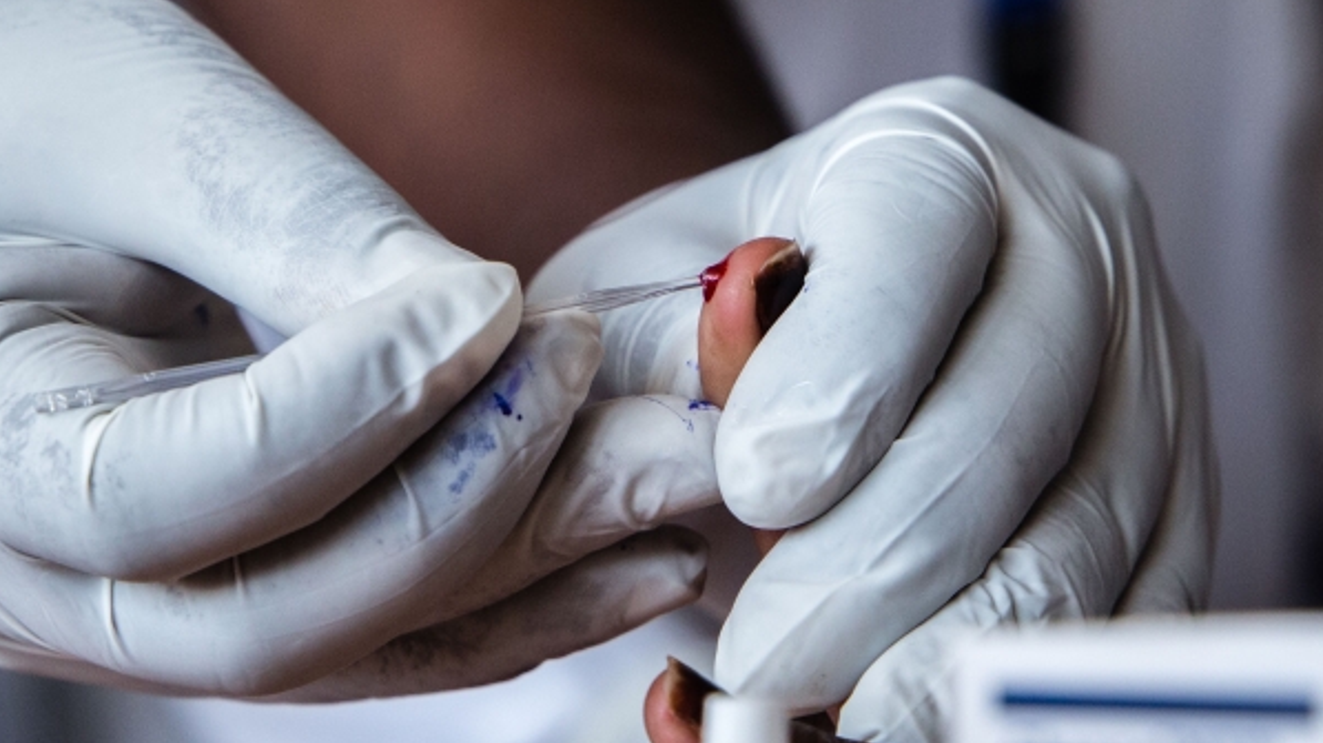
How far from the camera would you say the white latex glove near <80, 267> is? 45.9 cm
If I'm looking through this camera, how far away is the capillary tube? 43.7 cm
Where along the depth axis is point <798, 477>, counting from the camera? 43.4 cm
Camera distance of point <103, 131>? 45.2 cm
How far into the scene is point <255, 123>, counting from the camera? 44.9 cm
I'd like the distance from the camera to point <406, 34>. 62.1 cm
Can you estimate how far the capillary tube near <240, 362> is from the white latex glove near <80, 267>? 3.7 cm
